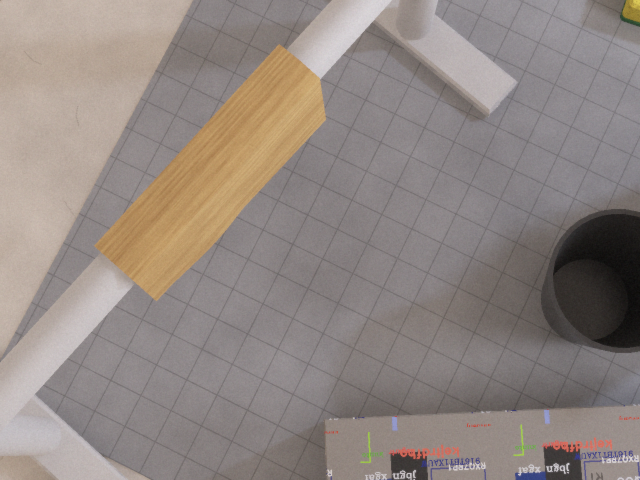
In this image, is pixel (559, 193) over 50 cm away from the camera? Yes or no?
Yes
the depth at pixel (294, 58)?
Approximately 63.1 cm
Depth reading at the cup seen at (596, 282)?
Approximately 79.6 cm
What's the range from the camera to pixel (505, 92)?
Approximately 81.0 cm
